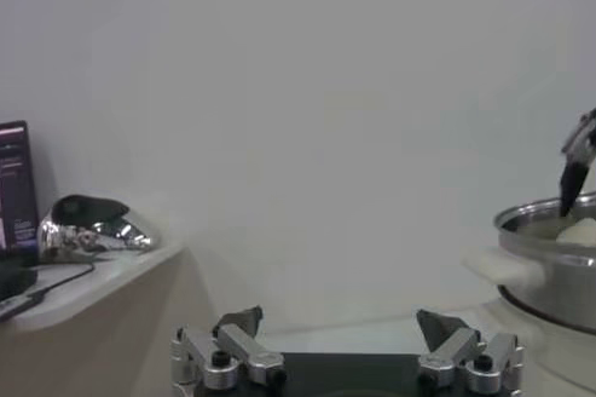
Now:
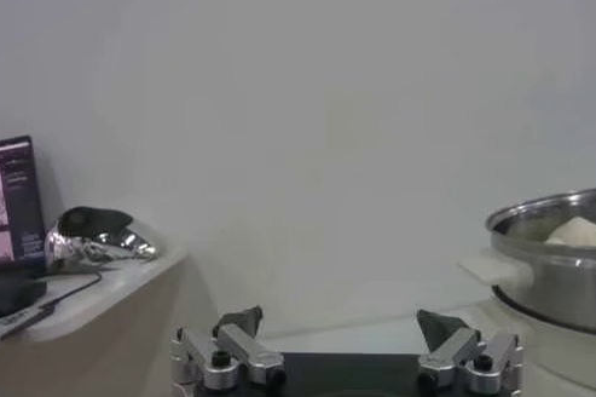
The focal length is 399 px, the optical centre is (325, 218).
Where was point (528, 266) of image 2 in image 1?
[539, 266]
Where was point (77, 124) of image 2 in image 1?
[75, 110]
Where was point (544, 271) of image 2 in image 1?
[555, 271]
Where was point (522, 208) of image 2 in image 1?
[531, 208]
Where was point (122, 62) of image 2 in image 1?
[123, 48]
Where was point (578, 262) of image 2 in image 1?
[591, 261]
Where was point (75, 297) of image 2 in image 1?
[66, 286]
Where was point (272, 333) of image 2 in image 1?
[272, 330]
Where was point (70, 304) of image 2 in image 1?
[60, 293]
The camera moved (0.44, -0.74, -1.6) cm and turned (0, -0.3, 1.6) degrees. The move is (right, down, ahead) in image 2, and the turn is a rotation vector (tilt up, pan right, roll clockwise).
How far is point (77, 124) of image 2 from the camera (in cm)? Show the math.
Same point in image 1: (75, 110)
Lens distortion: small
Without the rotation = (75, 110) rotated by (0, 0.3, -1.6) degrees = (75, 117)
Parallax in y = 117 − 124 = -7 px, too small to triangulate
Depth ≈ 74.3 cm
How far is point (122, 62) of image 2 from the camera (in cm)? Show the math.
Same point in image 1: (123, 48)
Lens distortion: small
Without the rotation = (123, 48) rotated by (0, 0.3, -1.6) degrees = (121, 54)
Parallax in y = 54 − 62 = -8 px, too small to triangulate
Depth ≈ 72.1 cm
